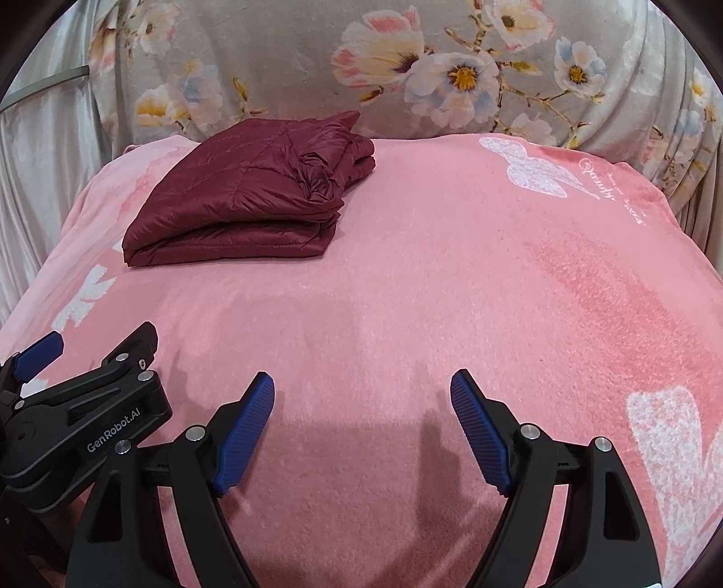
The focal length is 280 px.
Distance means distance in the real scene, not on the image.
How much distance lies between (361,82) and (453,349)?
1.785ft

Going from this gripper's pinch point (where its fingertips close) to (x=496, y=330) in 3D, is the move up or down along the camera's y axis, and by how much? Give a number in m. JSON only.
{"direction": "up", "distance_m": 0.021}

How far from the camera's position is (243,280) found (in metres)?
0.212

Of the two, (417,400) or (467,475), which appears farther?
(417,400)

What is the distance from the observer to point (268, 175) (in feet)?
0.708

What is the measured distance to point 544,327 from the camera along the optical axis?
16.2 cm

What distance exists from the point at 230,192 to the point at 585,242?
37.3cm

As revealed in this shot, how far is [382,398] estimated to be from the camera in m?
0.137

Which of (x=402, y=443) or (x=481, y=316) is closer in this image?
(x=402, y=443)

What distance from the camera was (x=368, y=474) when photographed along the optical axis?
0.109 metres

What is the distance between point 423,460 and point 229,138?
40.1 centimetres

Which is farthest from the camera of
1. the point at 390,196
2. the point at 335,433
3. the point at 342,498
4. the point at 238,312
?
the point at 390,196

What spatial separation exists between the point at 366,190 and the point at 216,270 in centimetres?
19.8

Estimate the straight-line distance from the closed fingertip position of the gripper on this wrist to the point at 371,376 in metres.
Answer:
0.017

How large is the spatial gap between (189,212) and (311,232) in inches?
4.64

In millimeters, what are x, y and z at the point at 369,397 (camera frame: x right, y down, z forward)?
(4, 47, 137)

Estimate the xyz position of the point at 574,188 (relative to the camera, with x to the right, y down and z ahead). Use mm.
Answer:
(379, -208, 360)

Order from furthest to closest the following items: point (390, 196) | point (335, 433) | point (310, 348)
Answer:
point (390, 196)
point (310, 348)
point (335, 433)

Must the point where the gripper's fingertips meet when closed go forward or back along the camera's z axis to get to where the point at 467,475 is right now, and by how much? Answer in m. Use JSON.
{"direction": "back", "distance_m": 0.025}

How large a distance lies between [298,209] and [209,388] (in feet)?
0.485

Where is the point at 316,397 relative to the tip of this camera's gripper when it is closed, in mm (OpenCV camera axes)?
(-25, 12, 9)

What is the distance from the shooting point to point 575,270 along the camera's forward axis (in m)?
0.204

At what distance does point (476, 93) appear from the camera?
17.31 inches

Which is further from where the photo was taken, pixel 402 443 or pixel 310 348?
pixel 310 348

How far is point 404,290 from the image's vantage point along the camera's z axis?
7.59 inches

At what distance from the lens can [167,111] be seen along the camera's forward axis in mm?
455

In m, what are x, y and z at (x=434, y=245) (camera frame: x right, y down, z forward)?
(0.062, -0.052, 0.231)
